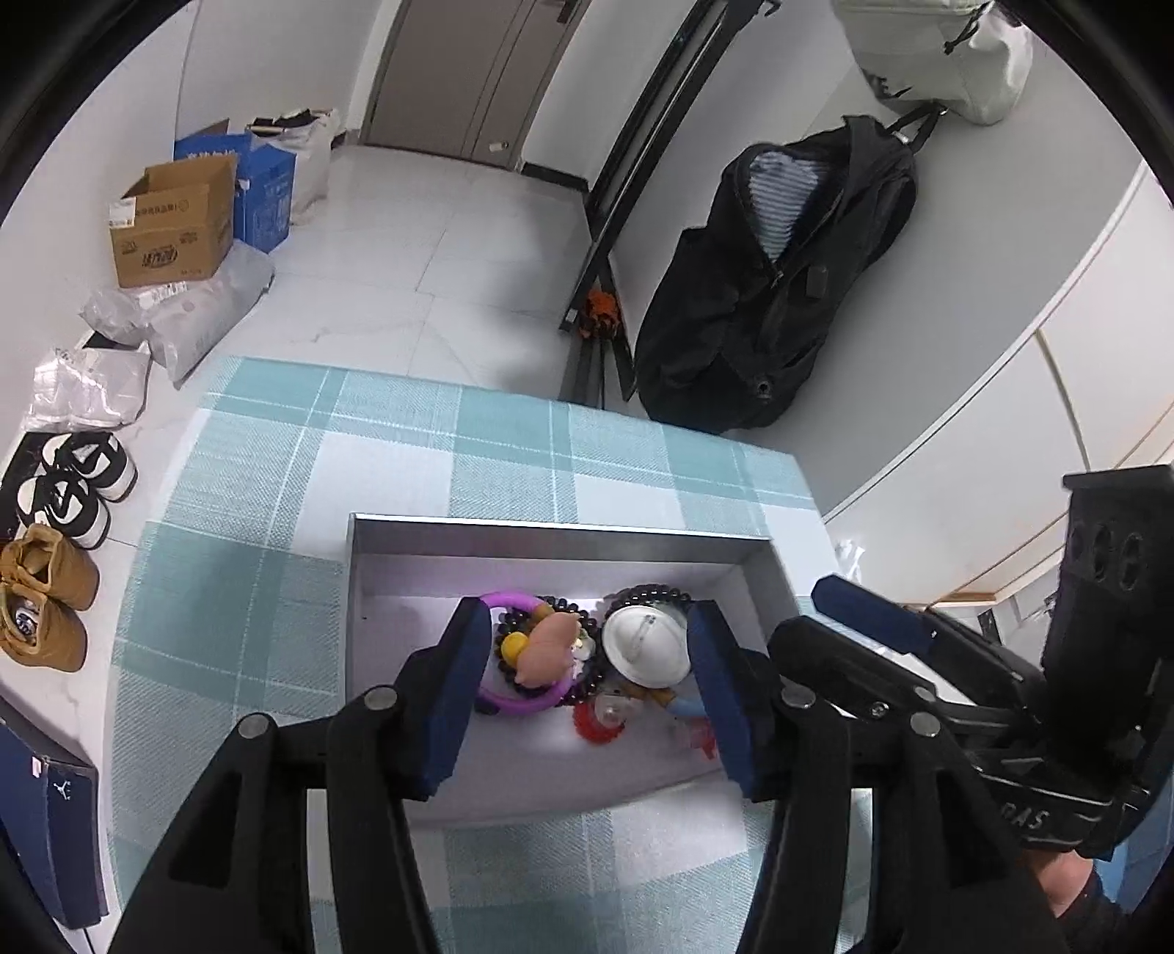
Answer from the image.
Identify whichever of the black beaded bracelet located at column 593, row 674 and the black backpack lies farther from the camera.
The black backpack
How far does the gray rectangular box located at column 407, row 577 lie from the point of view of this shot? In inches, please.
6.7 inches
